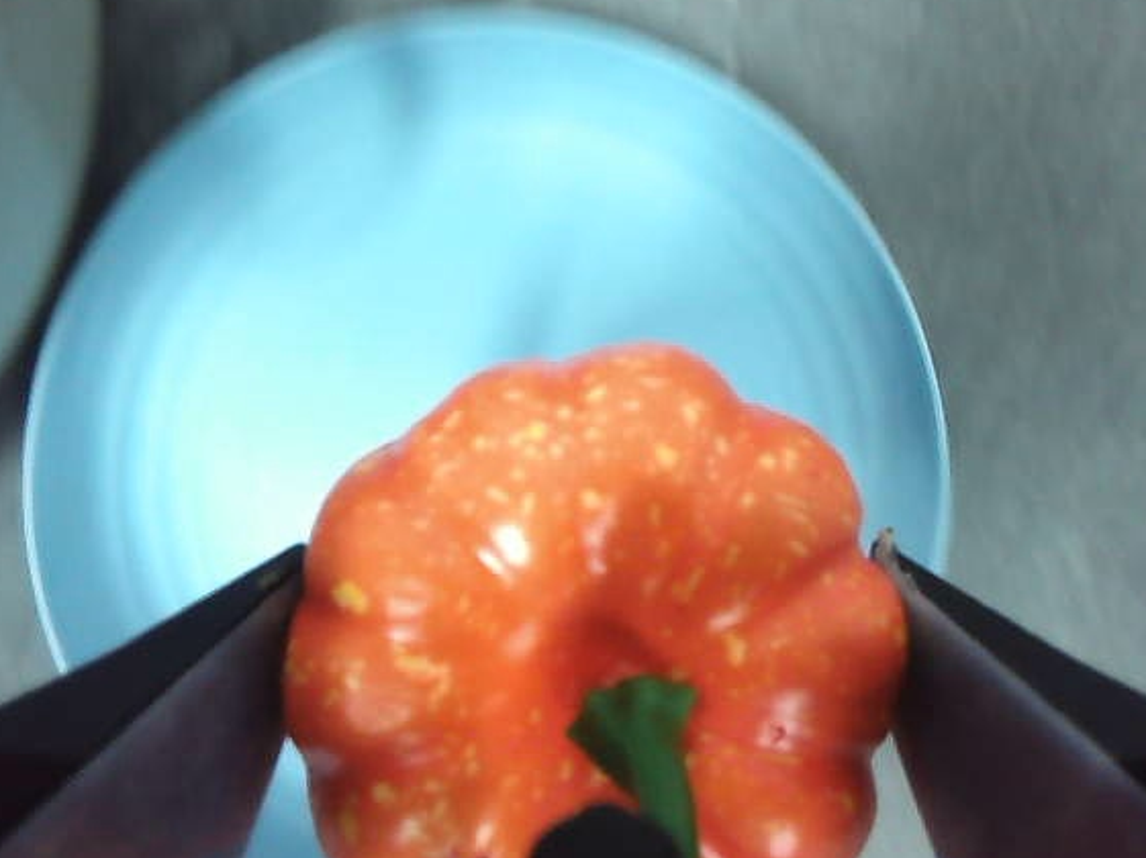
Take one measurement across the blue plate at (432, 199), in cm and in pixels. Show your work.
Actual size ≈ 19.1 cm
Opposite edges: (40, 363), (893, 266)
Size in pixels = √((893 − 40)² + (363 − 266)²) = 858 px
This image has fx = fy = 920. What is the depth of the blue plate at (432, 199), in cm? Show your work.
Depth = focal length × actual size ÷ size in pixels = 920 × 19.1 ÷ 858 = 20.5 cm
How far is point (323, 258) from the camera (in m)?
0.225
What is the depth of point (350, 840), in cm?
9.7
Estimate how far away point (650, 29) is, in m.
0.236
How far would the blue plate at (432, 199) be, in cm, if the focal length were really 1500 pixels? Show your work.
Depth = focal length × actual size ÷ size in pixels = 1500 × 19.1 ÷ 858 = 33.4 cm
